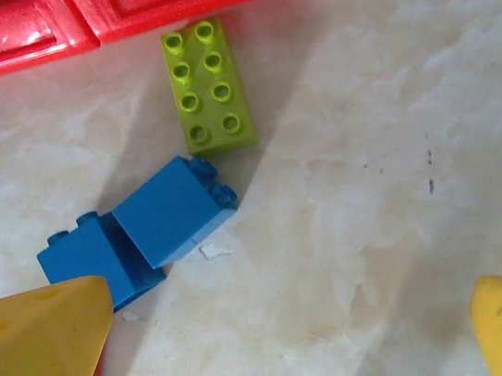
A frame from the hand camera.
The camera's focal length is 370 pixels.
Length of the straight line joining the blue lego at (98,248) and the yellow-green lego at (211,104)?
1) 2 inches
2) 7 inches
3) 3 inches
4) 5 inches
3) 3 inches
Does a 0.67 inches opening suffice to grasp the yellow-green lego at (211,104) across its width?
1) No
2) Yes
1) No
